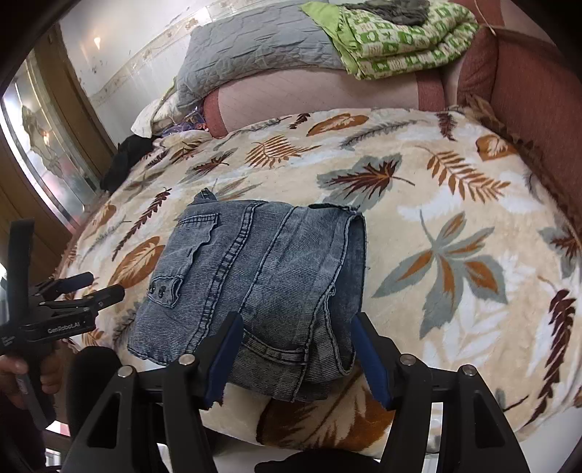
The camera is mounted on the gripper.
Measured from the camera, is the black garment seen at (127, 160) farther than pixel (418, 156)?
yes
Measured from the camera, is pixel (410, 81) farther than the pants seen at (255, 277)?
yes
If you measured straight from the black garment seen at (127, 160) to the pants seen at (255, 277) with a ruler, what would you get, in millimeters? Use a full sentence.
The real-world distance between the black garment seen at (127, 160) and the pants seen at (255, 277) is approximately 934 mm.
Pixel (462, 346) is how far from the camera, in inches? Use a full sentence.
Pixel (462, 346) sits 5.7 in from the camera.
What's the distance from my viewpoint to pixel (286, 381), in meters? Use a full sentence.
The z-distance from the camera to pixel (286, 381) is 0.142 m.
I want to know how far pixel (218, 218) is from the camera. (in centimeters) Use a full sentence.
Pixel (218, 218) is at a depth of 24.7 cm.
